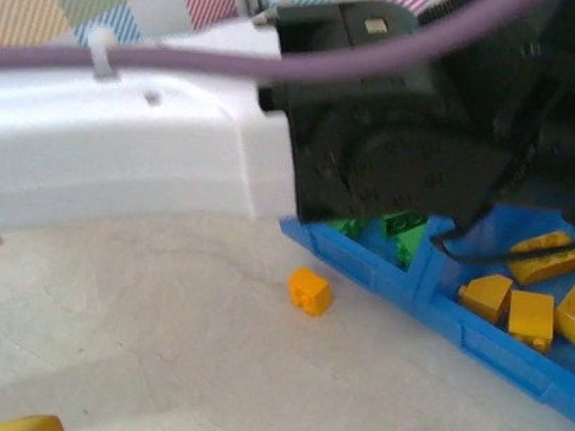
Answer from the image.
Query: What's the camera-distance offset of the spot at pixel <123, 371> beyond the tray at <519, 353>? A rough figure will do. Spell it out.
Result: one hundred eleven millimetres
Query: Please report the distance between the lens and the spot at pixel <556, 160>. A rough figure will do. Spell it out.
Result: one hundred ninety-seven millimetres
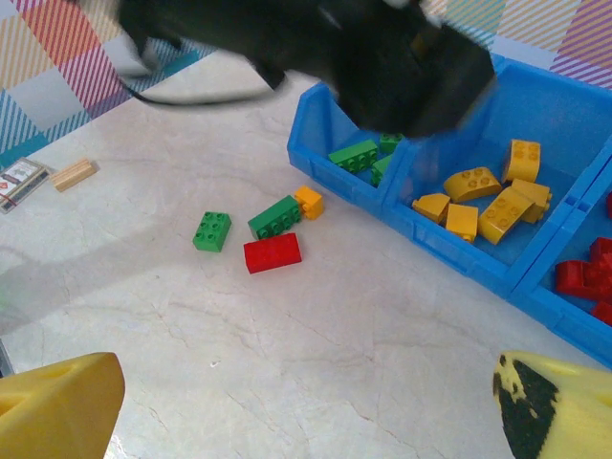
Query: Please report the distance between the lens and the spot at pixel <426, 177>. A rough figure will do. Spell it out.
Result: four hundred thirty-seven millimetres
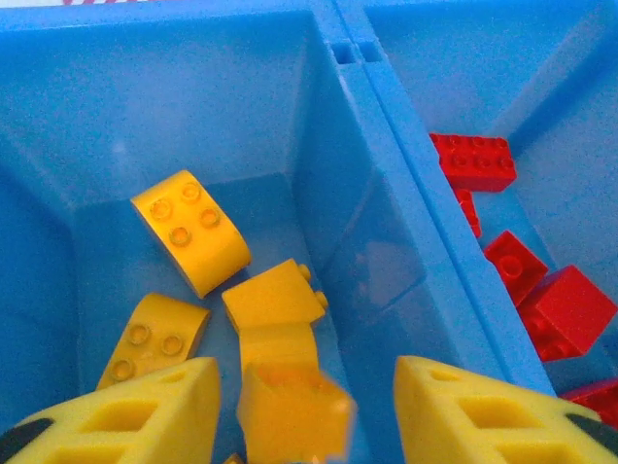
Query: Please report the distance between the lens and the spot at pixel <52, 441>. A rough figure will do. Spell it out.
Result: fifty-six millimetres
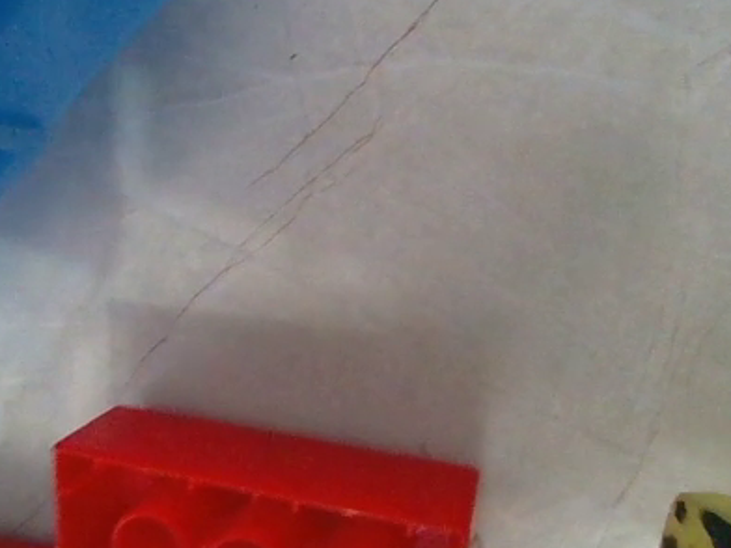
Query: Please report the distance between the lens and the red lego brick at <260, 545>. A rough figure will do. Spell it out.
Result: one hundred seven millimetres
